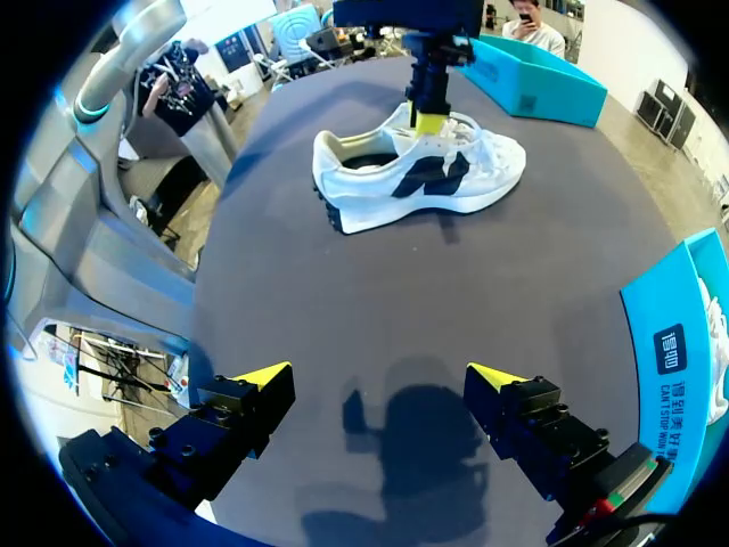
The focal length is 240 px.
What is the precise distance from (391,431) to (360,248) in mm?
211

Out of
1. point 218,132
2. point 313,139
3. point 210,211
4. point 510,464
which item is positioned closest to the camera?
point 510,464

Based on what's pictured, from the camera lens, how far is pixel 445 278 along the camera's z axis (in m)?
0.259

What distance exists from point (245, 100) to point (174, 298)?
444.0 cm

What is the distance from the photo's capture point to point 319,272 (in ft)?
0.943

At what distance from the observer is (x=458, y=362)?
22.2 centimetres

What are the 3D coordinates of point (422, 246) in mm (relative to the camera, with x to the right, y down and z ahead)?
(50, -40, 279)

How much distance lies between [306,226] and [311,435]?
10.58 inches

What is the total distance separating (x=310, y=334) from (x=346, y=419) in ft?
0.339

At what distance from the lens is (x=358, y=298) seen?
0.875ft

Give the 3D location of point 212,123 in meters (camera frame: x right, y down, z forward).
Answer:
(-1.065, -0.994, 0.993)

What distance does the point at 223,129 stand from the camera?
3.610 ft

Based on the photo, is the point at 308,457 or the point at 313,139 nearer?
the point at 308,457

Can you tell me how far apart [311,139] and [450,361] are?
46.7 centimetres

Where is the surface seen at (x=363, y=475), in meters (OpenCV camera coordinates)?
(-0.017, 0.204, 0.188)

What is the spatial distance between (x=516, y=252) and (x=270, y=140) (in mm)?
552

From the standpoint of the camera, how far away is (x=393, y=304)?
257 mm

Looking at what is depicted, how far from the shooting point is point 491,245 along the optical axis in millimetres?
266

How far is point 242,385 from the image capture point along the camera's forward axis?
7.1 centimetres

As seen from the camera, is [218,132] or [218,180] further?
[218,180]

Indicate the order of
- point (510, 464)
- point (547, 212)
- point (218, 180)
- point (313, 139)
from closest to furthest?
point (510, 464)
point (547, 212)
point (313, 139)
point (218, 180)

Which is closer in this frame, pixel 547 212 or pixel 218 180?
pixel 547 212

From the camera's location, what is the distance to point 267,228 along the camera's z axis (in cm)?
33.4
